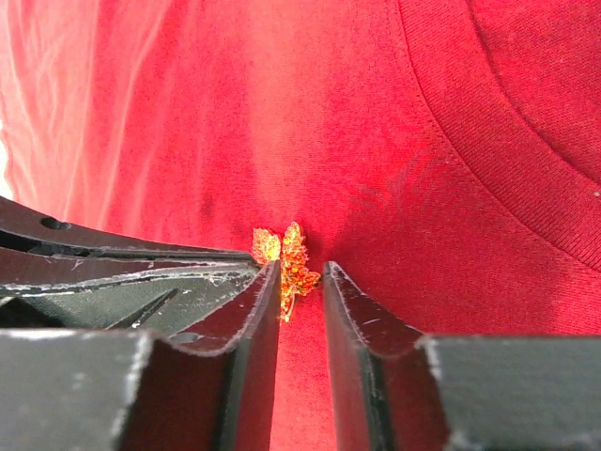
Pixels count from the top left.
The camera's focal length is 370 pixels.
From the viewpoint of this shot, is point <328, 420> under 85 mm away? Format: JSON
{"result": false}
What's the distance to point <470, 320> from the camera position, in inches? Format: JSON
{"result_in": 4.4}
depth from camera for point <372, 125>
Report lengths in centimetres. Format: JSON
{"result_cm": 12.9}
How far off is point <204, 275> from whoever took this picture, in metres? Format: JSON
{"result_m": 0.143}
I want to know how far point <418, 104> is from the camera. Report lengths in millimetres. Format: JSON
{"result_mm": 116}
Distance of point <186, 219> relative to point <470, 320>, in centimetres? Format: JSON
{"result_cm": 15.8}
